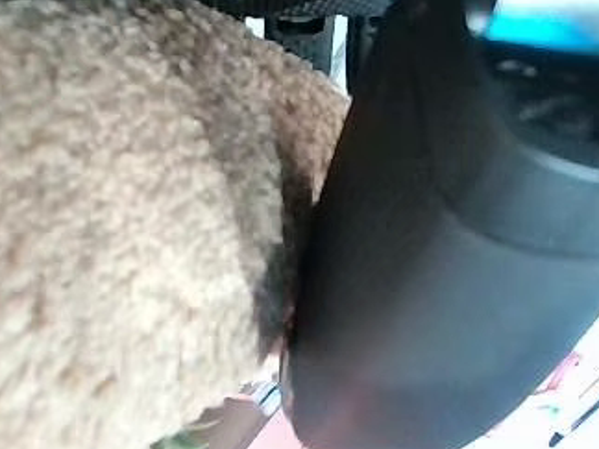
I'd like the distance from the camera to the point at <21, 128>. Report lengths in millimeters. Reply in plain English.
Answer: The point at <21, 128> has a depth from the camera of 70 millimeters.
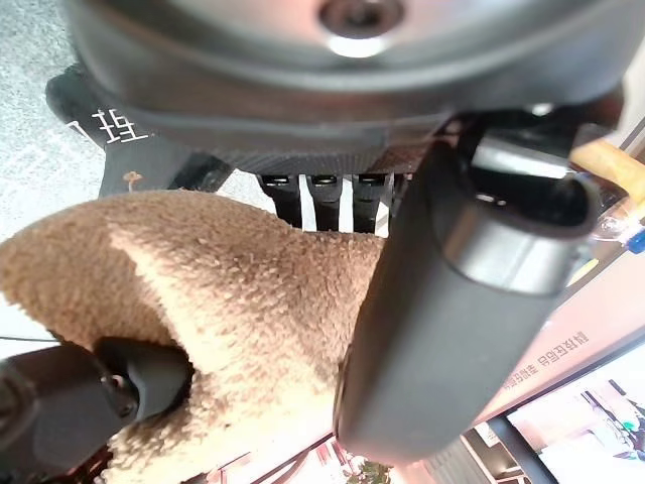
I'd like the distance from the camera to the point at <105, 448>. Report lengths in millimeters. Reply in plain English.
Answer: The point at <105, 448> has a depth from the camera of 94 millimeters.
